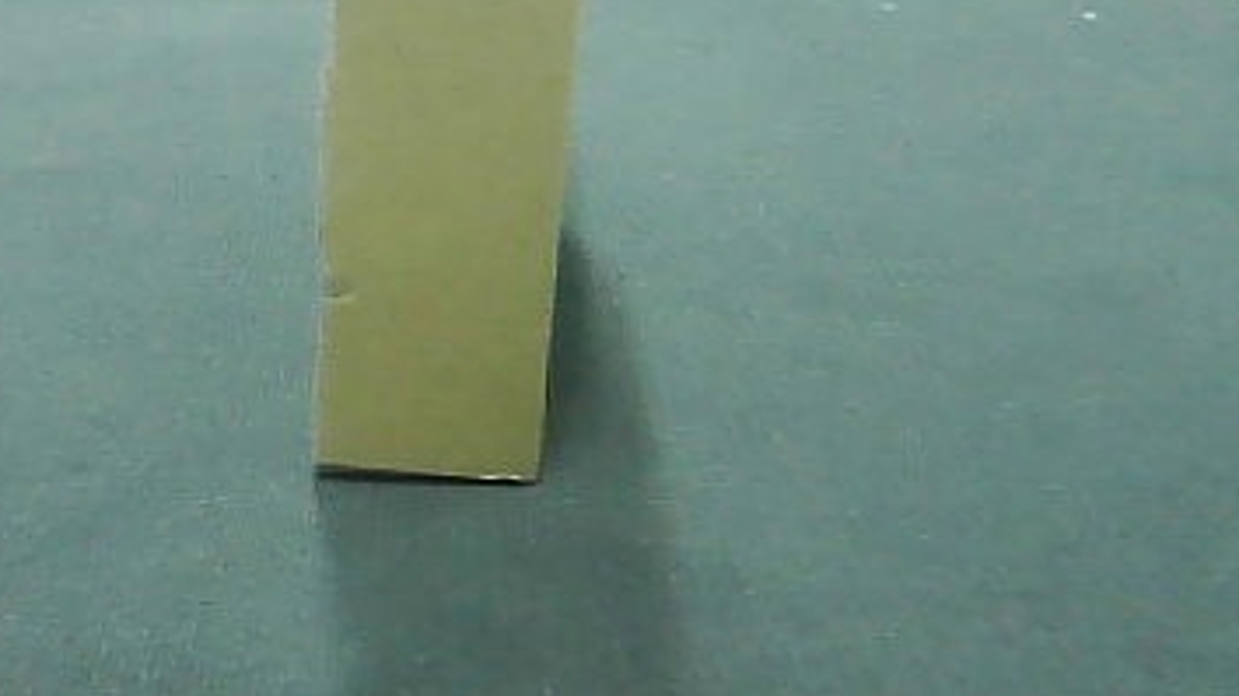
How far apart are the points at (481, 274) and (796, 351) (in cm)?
14.6
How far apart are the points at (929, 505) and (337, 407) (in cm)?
14.1
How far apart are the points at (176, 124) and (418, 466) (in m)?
0.399
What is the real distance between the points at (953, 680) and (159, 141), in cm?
48.4
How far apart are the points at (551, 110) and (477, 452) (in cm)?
8.3
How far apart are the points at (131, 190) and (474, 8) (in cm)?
32.9
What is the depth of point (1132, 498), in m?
0.410
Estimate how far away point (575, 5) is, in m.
0.363
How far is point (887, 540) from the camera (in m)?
0.388
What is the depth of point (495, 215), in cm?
38.2
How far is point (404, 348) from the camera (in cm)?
39.6
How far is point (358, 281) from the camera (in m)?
0.391
